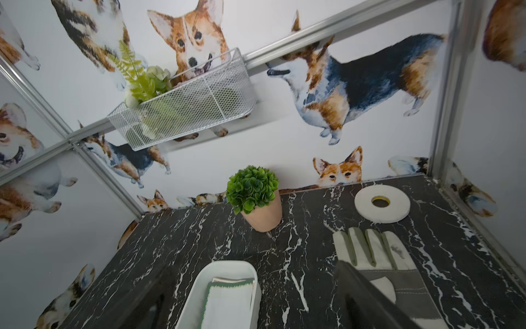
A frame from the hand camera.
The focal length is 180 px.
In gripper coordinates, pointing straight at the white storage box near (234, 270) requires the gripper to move down.
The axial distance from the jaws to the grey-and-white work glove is 0.22 m.
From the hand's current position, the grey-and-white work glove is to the right.
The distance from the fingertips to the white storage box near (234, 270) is 0.41 m.
